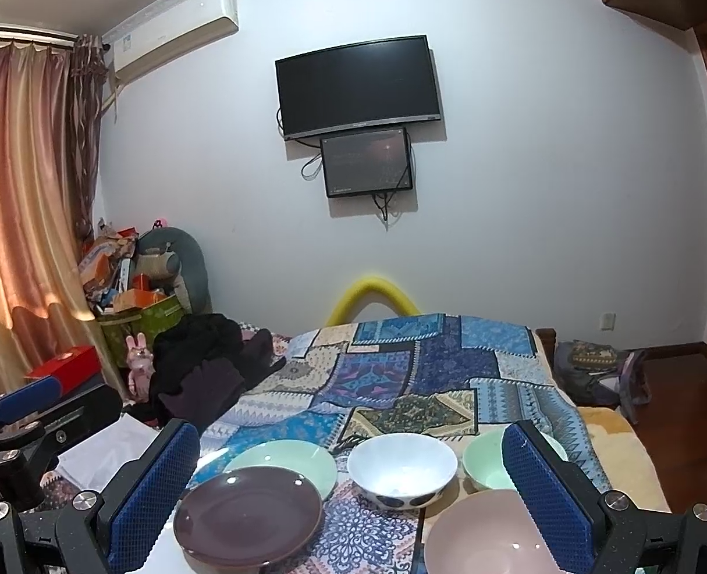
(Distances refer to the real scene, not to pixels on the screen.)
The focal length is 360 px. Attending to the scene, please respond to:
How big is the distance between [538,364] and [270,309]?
1.372 m

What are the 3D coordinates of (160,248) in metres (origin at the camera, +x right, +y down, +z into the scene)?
(-0.998, -0.221, 1.680)

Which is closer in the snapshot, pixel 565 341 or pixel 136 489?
pixel 136 489

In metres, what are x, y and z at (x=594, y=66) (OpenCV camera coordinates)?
(1.151, -1.111, 1.198)

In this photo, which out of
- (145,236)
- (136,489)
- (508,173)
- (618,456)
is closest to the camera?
(136,489)

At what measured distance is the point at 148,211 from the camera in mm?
1810

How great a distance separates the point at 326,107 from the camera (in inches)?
56.89

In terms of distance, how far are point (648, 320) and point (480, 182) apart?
1196mm

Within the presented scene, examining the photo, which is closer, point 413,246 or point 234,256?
point 413,246

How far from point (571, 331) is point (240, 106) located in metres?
1.993

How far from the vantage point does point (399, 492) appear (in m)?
0.406

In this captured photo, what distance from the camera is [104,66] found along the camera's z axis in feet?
5.134

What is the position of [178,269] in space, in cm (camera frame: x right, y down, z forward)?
(-87.9, -10.5, 166.9)

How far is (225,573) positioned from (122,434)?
24.82 inches

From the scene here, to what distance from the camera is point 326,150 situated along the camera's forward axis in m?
1.500

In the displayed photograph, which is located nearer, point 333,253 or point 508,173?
point 508,173

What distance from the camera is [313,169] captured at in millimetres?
1602

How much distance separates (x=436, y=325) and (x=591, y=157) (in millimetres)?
1213

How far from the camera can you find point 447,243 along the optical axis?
1573 millimetres

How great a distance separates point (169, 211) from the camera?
1.785 meters

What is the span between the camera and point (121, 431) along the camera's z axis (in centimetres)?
72.7

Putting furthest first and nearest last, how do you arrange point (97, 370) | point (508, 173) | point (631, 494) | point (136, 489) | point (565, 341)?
point (565, 341), point (508, 173), point (97, 370), point (631, 494), point (136, 489)

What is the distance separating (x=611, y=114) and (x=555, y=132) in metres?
0.353
